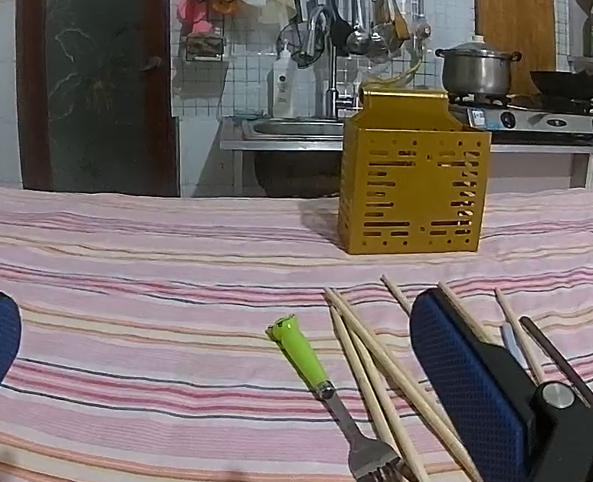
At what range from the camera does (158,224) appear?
524 mm

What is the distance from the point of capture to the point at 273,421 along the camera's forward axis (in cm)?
25.0

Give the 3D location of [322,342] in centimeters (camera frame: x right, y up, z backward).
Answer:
(2.0, -7.3, -33.5)

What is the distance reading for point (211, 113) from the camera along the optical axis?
169.0 cm

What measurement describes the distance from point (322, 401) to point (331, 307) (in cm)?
11.5

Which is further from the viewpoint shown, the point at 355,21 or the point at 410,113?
the point at 355,21

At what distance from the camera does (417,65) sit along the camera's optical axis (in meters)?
1.70

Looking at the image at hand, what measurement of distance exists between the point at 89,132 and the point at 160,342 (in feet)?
5.31

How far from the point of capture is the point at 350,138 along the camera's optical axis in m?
0.48

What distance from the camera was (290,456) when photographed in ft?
0.74

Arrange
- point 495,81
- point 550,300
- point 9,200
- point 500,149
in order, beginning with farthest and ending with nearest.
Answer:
point 495,81 > point 500,149 > point 9,200 > point 550,300

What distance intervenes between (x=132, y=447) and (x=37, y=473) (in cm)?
5.2

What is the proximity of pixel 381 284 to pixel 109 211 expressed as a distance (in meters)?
0.34

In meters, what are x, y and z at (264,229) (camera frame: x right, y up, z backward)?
(-0.036, 0.013, -0.537)

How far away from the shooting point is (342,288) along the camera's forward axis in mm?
412

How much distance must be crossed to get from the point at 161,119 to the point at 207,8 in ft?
1.50

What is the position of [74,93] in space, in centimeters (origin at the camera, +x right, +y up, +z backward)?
(-85.2, 55.8, -162.0)

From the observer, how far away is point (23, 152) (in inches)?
65.32

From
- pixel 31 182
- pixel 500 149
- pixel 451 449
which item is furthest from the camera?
pixel 31 182

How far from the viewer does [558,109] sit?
1.47 m

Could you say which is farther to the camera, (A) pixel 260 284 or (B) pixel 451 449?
(A) pixel 260 284

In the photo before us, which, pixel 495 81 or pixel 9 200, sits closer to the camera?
pixel 9 200

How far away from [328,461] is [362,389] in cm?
6.5
